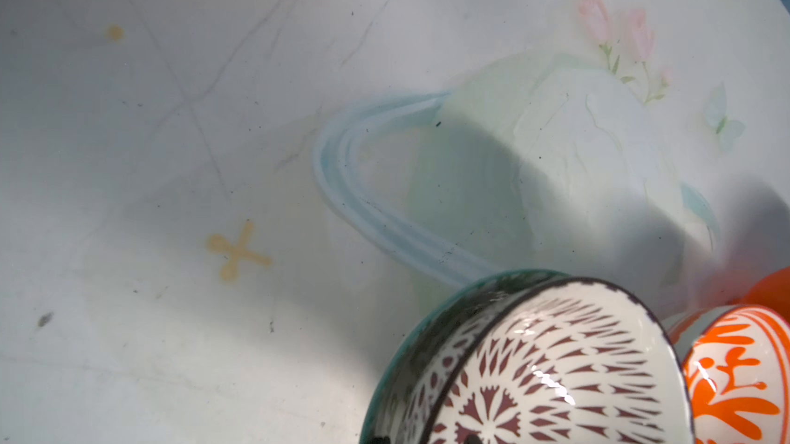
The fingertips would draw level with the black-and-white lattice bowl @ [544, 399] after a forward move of 1.6 in.
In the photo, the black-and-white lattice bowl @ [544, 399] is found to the right of the gripper.
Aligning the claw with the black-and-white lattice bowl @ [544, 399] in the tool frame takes 2.2 in right and 1.1 in down.
